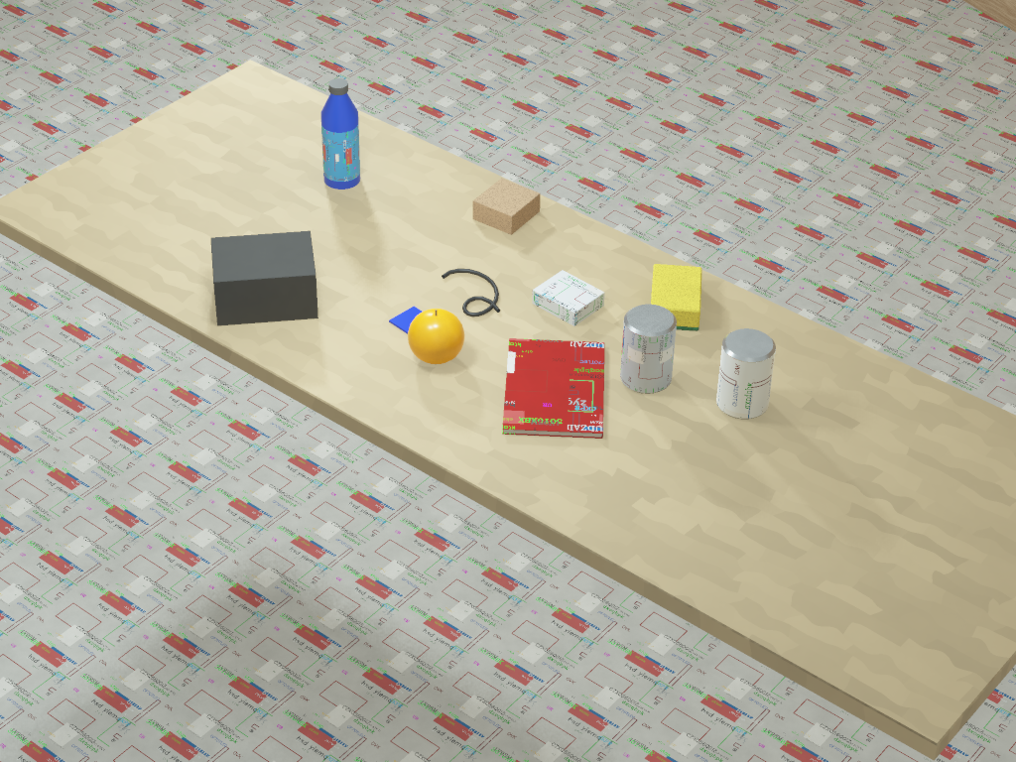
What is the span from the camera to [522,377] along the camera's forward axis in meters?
2.98

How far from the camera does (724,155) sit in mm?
4817

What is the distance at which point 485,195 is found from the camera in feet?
10.79

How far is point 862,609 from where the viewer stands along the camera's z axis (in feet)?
8.68

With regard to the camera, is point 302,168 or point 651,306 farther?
point 302,168

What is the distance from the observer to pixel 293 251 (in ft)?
10.13

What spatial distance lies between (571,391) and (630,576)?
362mm

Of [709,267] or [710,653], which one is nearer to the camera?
[710,653]

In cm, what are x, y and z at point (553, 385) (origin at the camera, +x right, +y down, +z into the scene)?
(6.4, 0.6, 296.7)

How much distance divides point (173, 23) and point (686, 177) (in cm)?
141.1

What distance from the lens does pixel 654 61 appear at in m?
5.14

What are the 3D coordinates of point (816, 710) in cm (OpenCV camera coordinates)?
(51.7, 55.3, 349.9)

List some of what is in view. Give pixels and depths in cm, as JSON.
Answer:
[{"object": "box", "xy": [506, 205], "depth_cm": 326.8}]

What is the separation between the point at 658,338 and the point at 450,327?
11.77 inches

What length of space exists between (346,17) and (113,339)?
1.39 meters

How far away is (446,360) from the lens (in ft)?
9.82

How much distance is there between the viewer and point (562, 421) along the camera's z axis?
2.91 meters

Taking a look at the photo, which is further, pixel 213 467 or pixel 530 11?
pixel 530 11
